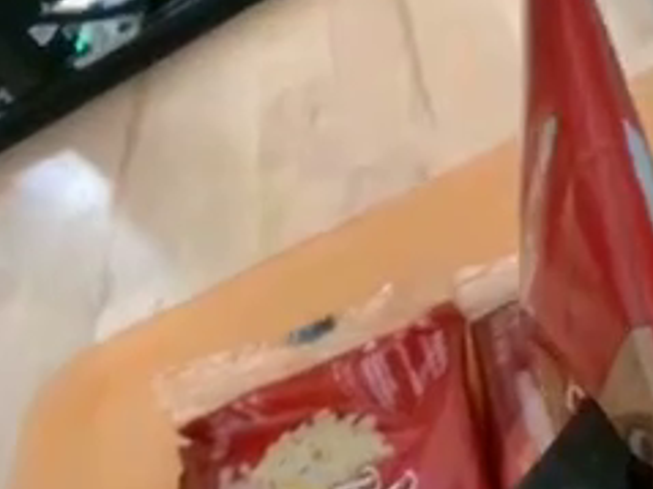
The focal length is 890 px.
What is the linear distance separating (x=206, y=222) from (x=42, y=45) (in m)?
0.23

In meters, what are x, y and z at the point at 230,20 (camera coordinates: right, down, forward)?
(-0.054, -0.136, 0.574)

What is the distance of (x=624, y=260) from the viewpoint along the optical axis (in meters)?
0.09

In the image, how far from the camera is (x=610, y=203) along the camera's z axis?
88 millimetres

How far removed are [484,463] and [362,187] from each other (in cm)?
18.3

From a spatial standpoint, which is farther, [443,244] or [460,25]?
[460,25]

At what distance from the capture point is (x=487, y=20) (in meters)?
0.42

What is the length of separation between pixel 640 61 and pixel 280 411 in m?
0.19

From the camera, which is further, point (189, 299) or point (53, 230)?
point (53, 230)

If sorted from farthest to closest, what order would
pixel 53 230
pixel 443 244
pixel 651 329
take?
1. pixel 53 230
2. pixel 443 244
3. pixel 651 329

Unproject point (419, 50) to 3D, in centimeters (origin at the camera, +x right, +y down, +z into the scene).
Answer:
(4.6, -9.4, 43.5)

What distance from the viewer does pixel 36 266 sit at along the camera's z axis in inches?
20.25

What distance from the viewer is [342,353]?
11.07 inches

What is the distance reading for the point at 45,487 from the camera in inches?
15.40

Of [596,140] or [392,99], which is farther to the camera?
[392,99]

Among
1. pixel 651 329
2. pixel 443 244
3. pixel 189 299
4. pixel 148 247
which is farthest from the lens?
pixel 148 247

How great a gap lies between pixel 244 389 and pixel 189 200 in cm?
18.9

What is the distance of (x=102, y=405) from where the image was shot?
0.41 m

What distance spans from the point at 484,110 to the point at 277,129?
0.409 feet

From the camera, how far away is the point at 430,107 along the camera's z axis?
40.1 centimetres

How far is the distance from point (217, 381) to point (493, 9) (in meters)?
0.23

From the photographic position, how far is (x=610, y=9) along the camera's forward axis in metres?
0.37

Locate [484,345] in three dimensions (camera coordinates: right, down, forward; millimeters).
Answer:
(46, 30, 255)
